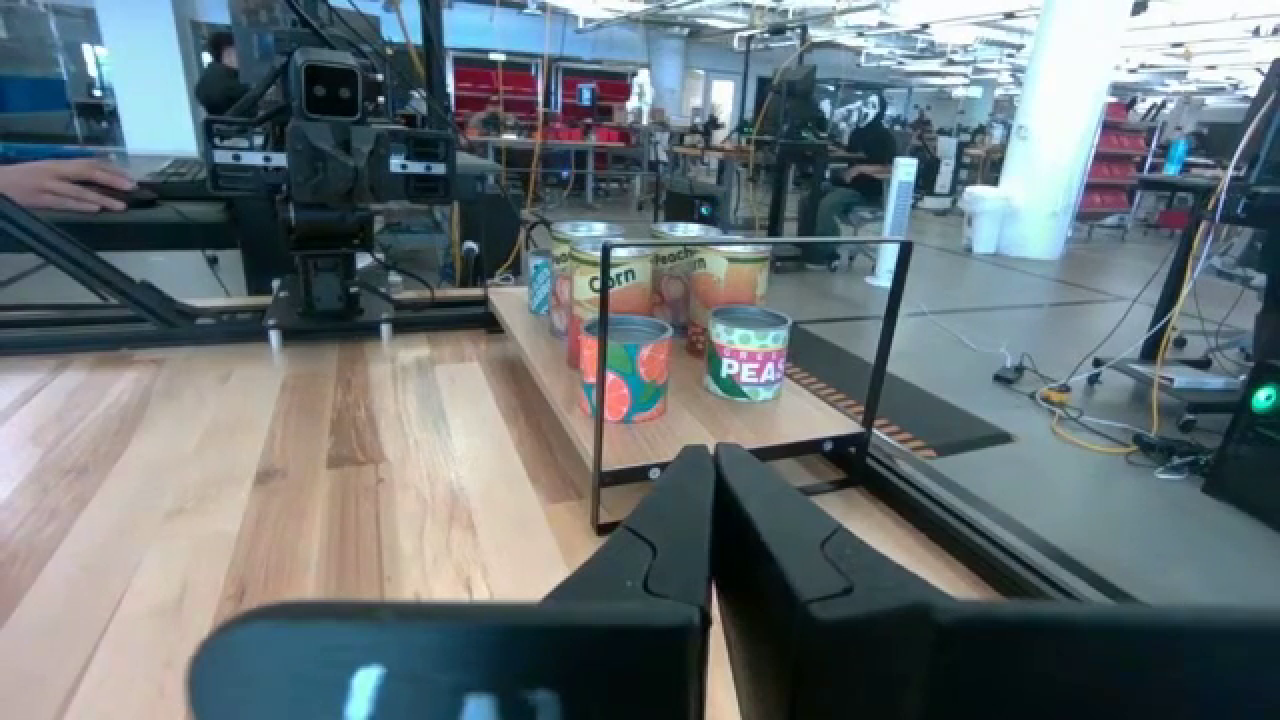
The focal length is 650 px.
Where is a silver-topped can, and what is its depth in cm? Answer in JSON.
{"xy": [749, 333], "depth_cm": 49.7}
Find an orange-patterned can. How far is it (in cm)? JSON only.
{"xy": [731, 267], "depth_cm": 56.9}
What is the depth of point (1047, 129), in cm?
448.3
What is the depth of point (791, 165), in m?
4.688
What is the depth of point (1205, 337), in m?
3.366
